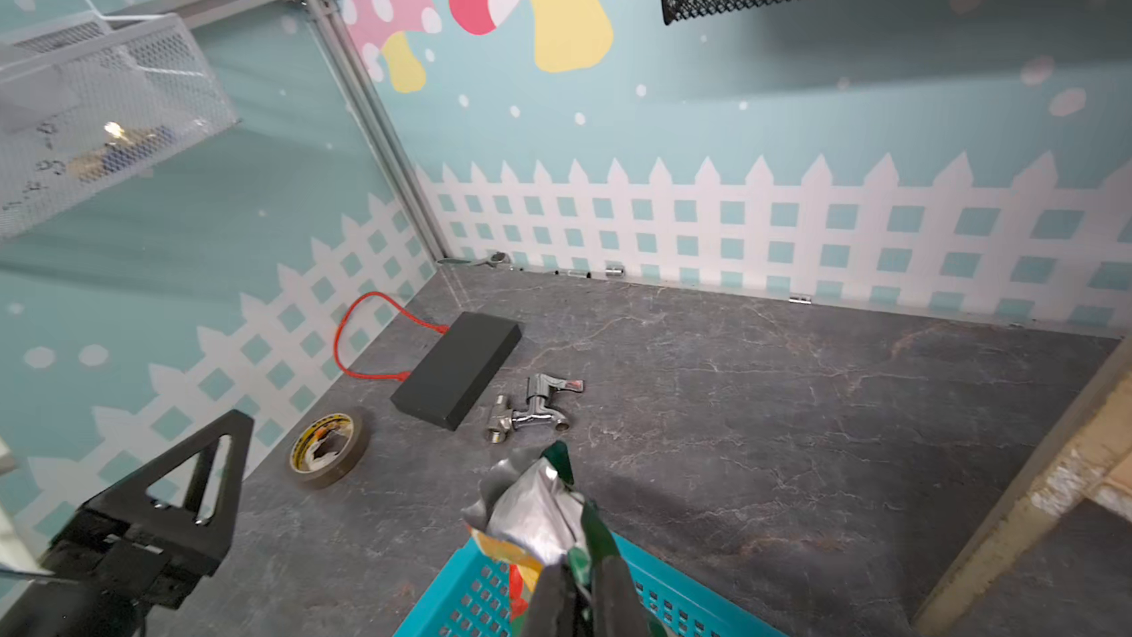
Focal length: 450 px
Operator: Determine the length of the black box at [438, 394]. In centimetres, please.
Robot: Measured along its longest side, the black box at [438, 394] is about 16.4 cm.
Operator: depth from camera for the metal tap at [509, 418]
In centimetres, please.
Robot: The camera is separated from the metal tap at [509, 418] by 51.1 cm.
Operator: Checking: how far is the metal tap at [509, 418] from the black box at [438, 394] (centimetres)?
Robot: The metal tap at [509, 418] and the black box at [438, 394] are 10.9 cm apart.
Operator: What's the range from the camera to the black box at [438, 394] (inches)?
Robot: Seen from the camera, the black box at [438, 394] lies at a depth of 22.0 in.
